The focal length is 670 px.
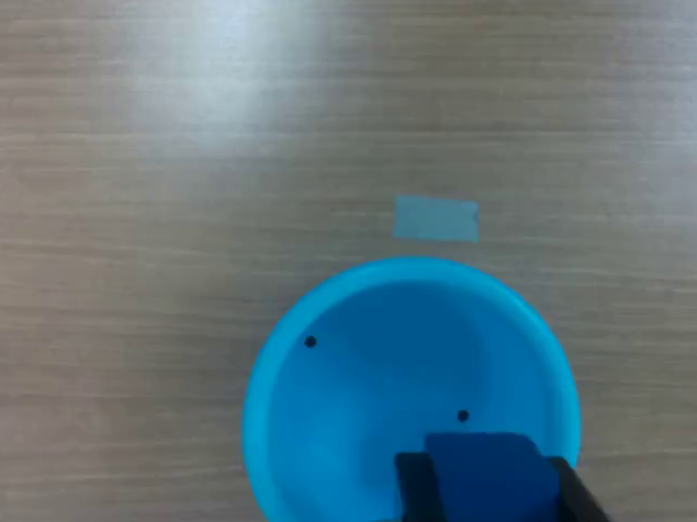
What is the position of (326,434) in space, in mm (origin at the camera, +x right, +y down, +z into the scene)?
(-9, 68, 264)

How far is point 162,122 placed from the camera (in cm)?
26.2

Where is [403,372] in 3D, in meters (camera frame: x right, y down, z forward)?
(0.022, 0.044, 0.266)

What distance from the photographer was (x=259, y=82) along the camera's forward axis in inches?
10.39

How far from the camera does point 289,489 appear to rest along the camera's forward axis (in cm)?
20.8

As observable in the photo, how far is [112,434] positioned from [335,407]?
0.291 feet

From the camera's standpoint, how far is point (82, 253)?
263 mm

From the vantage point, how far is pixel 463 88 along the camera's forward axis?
26.8 centimetres

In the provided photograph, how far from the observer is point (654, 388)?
0.911 feet

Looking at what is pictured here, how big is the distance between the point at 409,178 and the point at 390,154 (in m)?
0.012

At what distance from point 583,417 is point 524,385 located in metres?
0.070

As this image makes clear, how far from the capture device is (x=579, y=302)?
0.274 m

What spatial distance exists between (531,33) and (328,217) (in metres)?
0.109

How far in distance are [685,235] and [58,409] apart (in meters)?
0.260

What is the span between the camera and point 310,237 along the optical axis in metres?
0.268

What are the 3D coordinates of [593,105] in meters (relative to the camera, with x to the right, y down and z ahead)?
(0.098, -0.062, 0.271)

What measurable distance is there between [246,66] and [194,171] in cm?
4.6

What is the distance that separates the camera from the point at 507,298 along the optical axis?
0.197 metres
